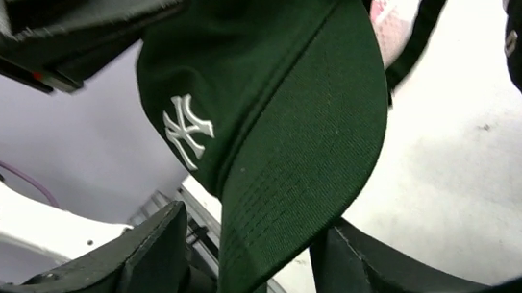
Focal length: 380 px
If the hand keeps moving straight where it points, how far until the fingertips are level with the green cap? (Unit: inches) Answer: 1.9
Find the left/right offset of the green cap relative to the tips of the gripper. (Unit: inches) Count right as positive. Answer: 0.4
